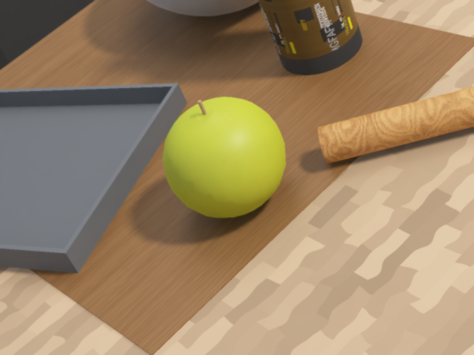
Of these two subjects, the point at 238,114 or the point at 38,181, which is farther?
the point at 38,181

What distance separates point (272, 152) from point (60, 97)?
0.900 ft

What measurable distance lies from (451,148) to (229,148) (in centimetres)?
14.5

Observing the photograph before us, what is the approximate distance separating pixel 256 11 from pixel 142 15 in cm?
12.4

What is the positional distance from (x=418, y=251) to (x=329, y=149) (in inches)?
4.00

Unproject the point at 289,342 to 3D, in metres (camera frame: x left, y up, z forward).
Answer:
(-0.029, -0.092, 0.529)

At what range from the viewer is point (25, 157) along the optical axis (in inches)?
29.91

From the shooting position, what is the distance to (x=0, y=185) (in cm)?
74.2

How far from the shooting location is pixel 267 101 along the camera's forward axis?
2.334 ft

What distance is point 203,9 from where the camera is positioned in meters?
0.794

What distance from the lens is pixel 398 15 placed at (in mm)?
742

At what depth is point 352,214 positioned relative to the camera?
0.589 m

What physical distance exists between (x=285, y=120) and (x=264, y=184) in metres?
0.109

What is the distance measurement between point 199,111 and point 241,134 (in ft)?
0.116

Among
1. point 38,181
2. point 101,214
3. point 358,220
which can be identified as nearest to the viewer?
point 358,220

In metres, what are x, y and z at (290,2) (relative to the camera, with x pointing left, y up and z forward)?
(-0.038, 0.126, 0.678)

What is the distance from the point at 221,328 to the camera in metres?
0.553

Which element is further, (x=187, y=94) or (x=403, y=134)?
(x=187, y=94)

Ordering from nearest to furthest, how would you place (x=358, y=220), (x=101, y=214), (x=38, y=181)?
(x=358, y=220), (x=101, y=214), (x=38, y=181)

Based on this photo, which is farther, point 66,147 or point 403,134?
point 66,147

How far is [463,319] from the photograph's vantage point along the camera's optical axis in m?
0.500

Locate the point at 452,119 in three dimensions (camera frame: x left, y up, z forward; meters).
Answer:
(-0.136, 0.037, 0.598)

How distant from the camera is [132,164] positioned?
68.5cm
